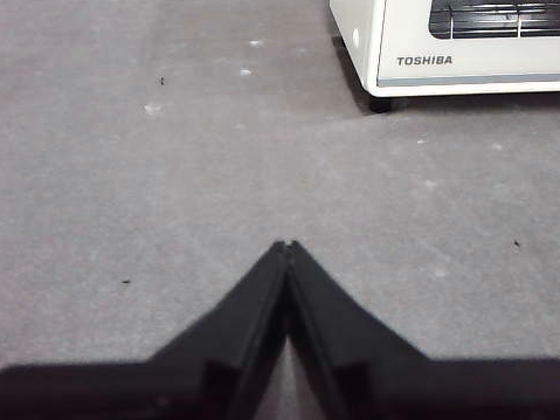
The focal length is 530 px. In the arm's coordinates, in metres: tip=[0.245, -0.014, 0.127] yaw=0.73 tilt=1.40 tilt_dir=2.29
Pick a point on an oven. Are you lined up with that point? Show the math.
Oven: at (489, 63)
Spot straight below the gripper: below the picture
Offset right in the picture ≈ 0.152 m
Offset up in the picture ≈ 0.282 m
Picture right, in the arm's axes = (cos(yaw), sin(yaw)) = (cos(0.73), sin(0.73)) = (0.745, 0.667)
Picture up, in the arm's axes = (-sin(yaw), cos(yaw)) = (-0.667, 0.745)
Move = offset right × picture right + offset up × picture up = 0.152 × (0.745, 0.667) + 0.282 × (-0.667, 0.745) = (-0.075, 0.311) m
New position = tip + move = (0.245, -0.014) + (-0.075, 0.311) = (0.170, 0.297) m
Distance to move = √((-0.075)² + 0.311²) = 0.320 m
Lined up (within 0.02 m)? 0.320 ≥ 0.02, so no
